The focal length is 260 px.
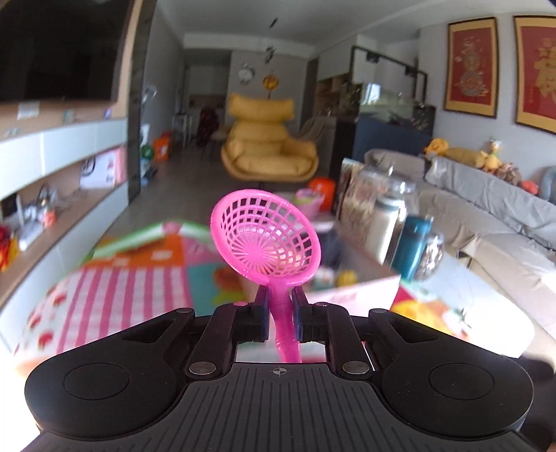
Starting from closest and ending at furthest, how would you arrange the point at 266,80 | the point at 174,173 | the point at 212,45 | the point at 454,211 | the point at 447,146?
the point at 454,211 → the point at 447,146 → the point at 174,173 → the point at 212,45 → the point at 266,80

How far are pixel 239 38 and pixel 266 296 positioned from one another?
5.717 meters

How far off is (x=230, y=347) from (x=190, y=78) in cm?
618.7

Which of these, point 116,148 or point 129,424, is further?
point 116,148

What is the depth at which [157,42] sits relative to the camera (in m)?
2.620

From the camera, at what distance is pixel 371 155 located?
6.829 feet

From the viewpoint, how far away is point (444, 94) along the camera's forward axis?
200.3cm

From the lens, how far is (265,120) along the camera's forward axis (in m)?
2.286

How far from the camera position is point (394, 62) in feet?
6.834

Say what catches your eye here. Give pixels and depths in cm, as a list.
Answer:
- sofa (487,223): 125.0 cm
- pink toy strainer (266,236): 17.5 cm

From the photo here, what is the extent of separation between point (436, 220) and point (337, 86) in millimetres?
3276

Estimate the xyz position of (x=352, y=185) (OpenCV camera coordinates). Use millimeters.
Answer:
(277, -168, 950)

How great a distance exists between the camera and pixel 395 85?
272.7 cm

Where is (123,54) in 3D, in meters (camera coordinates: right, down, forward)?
(-1.212, -1.364, 1.415)

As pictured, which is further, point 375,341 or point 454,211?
point 454,211

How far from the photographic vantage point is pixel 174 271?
0.407 metres

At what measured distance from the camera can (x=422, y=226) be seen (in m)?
0.505

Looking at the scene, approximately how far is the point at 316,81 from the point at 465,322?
202.29 inches
